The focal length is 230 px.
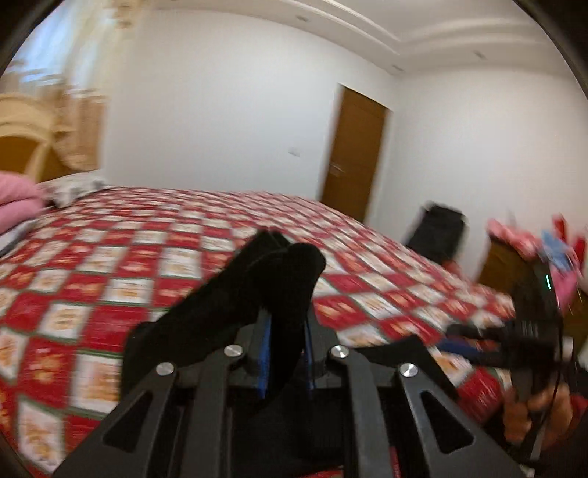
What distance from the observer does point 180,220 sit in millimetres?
710

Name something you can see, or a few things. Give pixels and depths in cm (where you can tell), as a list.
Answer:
- black bag [437,232]: 197.2 cm
- cluttered cabinet [515,265]
- pillow [70,188]
- pants [265,291]: 11.3 cm
- quilt [147,257]: 42.8 cm
- brown door [353,158]: 267.0 cm

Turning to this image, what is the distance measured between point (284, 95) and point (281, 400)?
2.66 m

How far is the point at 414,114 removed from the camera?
2.28 m

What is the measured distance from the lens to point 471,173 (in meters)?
1.70

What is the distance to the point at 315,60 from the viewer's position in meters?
2.00

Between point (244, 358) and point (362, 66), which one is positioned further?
point (362, 66)

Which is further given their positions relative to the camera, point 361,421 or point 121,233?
point 121,233

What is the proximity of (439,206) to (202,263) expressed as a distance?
98.59 inches

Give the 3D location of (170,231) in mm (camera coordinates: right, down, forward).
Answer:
(-342, -57, 594)

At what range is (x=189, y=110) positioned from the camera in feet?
5.64

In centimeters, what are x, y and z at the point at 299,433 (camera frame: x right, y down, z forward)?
(1.1, 17.0, 15.8)

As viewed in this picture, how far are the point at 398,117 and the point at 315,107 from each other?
131.9cm

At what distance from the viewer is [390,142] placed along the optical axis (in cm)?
273.5

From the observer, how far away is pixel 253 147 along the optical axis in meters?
2.18

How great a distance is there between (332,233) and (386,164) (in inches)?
101.68

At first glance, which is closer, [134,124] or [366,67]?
[134,124]

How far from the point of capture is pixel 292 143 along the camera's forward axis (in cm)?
234.8
